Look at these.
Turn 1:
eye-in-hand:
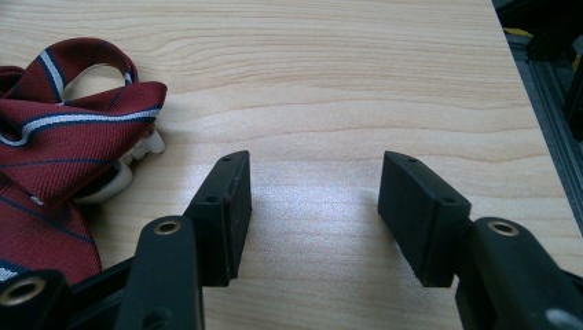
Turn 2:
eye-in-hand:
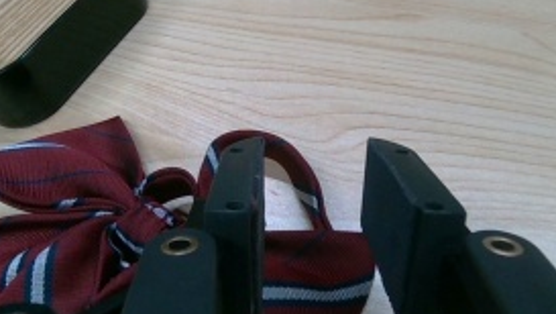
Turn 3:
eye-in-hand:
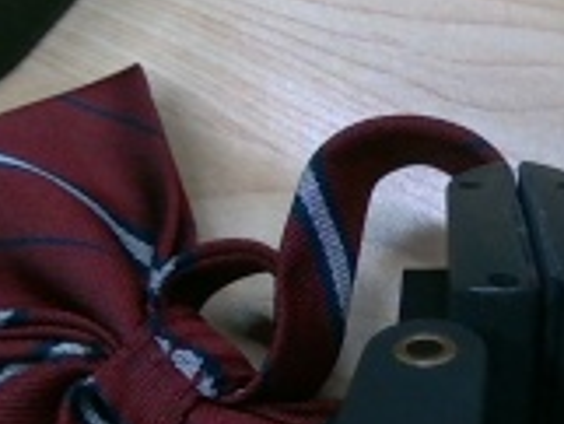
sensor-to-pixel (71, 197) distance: 0.126 m
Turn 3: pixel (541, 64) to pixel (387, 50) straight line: 0.030 m
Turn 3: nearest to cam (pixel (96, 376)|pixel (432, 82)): pixel (96, 376)
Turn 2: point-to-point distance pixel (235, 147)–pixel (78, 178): 0.068 m
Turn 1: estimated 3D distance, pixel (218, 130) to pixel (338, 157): 0.053 m
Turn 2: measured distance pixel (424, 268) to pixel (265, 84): 0.126 m
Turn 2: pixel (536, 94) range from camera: 0.173 m
